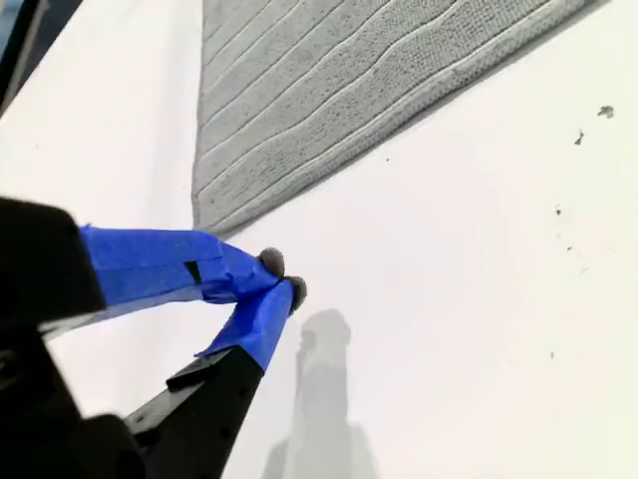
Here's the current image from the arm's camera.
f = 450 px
1. What depth does the camera see the towel at pixel (329, 70) at, in centimeters? Leave out the unit.
19.1
2. Find the depth of the spot at (175, 314). Report lengths in centimeters. Leave out the unit.
22.0
3. So how far away from us is the spot at (322, 52) in this picture, in centimeters? Leave out the unit.
19.9
4. The spot at (308, 346) and the spot at (622, 243): which one is nearer to the camera?
spot at (622, 243)
5. Of the two, the spot at (180, 92) and the spot at (486, 223), which is closest to the camera?
spot at (486, 223)
